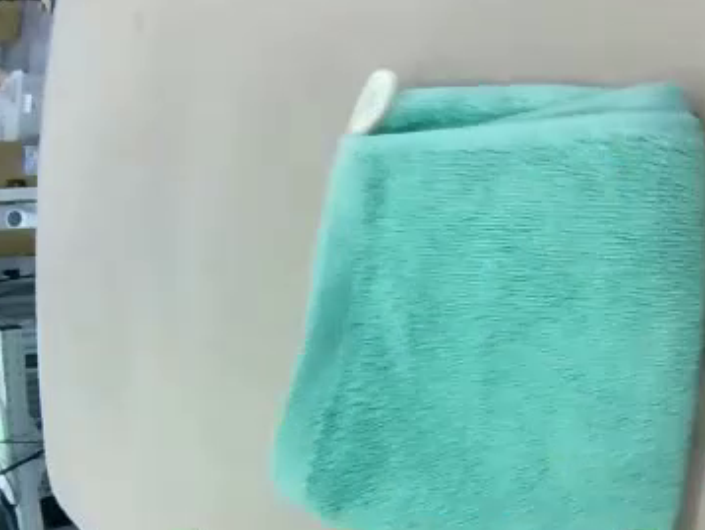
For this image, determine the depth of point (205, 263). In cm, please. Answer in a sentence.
In camera coordinates, point (205, 263) has a depth of 45.3 cm.

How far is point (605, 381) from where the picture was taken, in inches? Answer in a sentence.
The range from the camera to point (605, 381) is 9.1 in.

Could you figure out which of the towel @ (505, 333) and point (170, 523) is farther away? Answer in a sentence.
Comparing point (170, 523) and the towel @ (505, 333), the more distant object is point (170, 523).

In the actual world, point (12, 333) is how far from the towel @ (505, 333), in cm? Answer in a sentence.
The distance from point (12, 333) to the towel @ (505, 333) is 155.2 cm.

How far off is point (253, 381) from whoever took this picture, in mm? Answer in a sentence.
The camera sees point (253, 381) at a depth of 414 mm.

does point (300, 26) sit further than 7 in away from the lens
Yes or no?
yes

